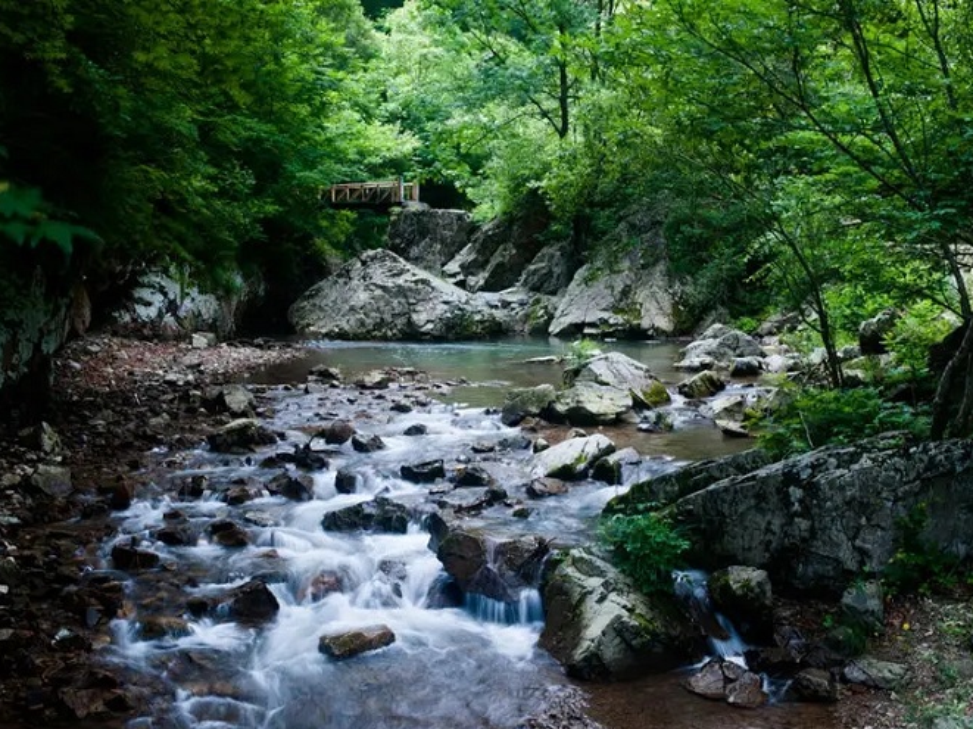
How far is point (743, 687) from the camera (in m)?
5.336
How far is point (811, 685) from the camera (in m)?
5.254
